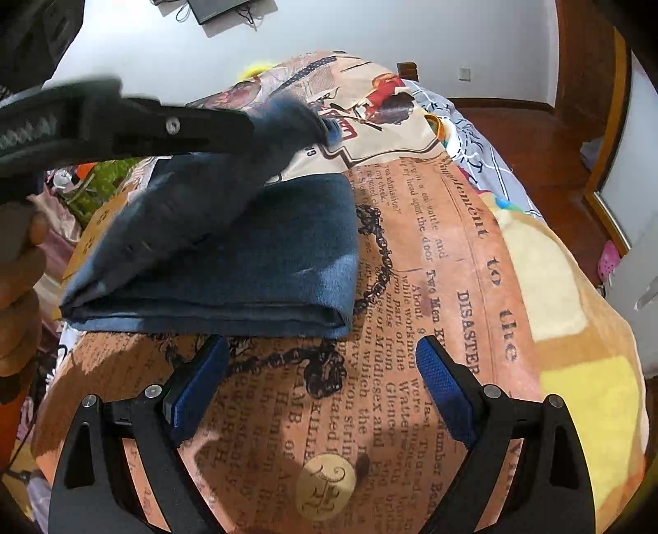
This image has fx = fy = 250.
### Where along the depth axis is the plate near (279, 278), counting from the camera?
not in frame

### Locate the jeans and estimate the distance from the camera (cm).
(230, 263), 15.9 cm

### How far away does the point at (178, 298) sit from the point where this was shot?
14.4 cm

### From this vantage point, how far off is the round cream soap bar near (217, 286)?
no round cream soap bar in view

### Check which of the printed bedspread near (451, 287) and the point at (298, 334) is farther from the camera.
the printed bedspread near (451, 287)

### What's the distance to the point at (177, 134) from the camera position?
6.2 cm

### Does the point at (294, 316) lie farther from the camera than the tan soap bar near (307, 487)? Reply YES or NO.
not found

